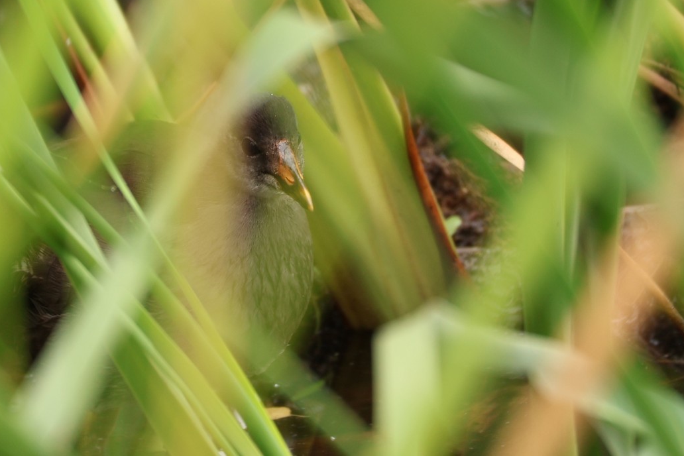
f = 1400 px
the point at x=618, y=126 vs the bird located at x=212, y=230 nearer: The point at x=618, y=126
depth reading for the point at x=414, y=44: 31.2 cm
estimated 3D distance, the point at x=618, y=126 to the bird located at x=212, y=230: 21.8 cm
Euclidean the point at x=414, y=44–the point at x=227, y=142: 22.9 cm
